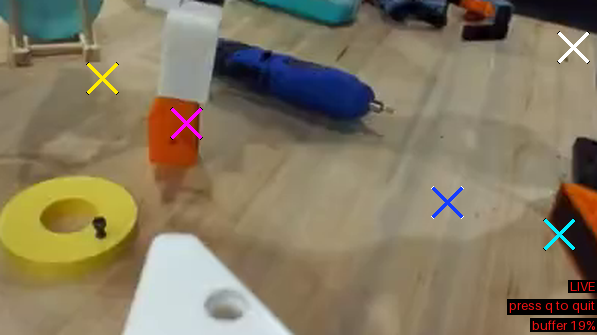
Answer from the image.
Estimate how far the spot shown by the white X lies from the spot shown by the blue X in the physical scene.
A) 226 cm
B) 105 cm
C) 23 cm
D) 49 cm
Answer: D
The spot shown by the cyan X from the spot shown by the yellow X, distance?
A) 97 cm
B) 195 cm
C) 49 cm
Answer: C
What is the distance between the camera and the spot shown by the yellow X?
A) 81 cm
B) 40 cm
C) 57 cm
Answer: C
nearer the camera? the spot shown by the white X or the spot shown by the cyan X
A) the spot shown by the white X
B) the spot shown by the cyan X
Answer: B
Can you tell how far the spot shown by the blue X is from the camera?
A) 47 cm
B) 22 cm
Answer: A
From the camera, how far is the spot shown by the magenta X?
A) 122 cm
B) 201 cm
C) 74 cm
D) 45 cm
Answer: D
